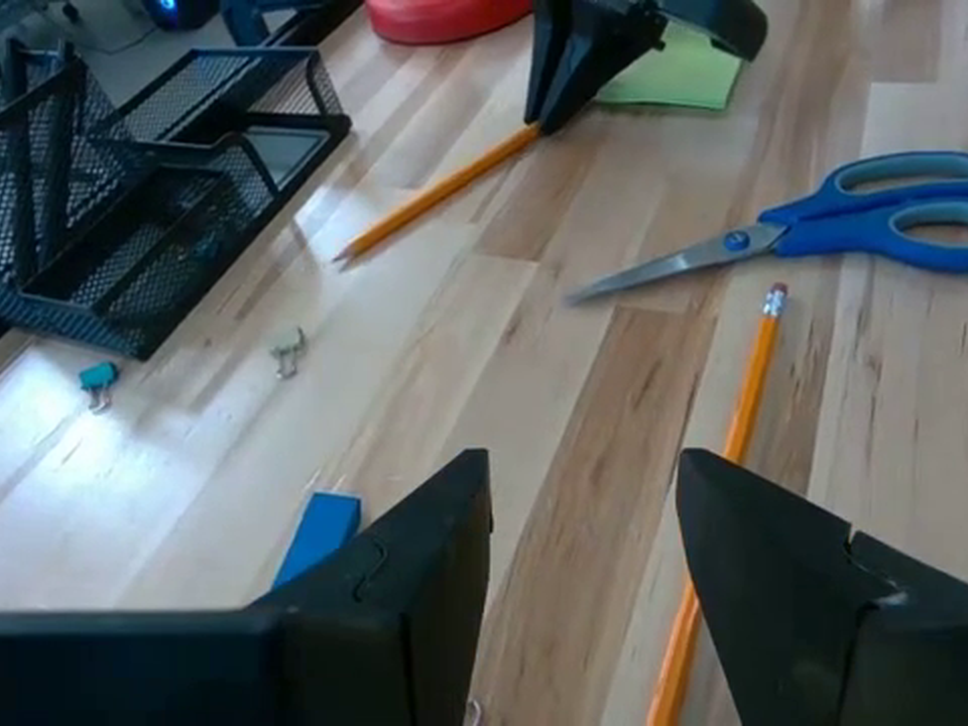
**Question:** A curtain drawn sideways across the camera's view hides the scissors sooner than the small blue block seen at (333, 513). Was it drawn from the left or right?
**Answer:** Right

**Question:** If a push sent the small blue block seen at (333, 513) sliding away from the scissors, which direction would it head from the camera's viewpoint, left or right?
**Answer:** Left

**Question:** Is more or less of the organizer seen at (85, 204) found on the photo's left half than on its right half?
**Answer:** More

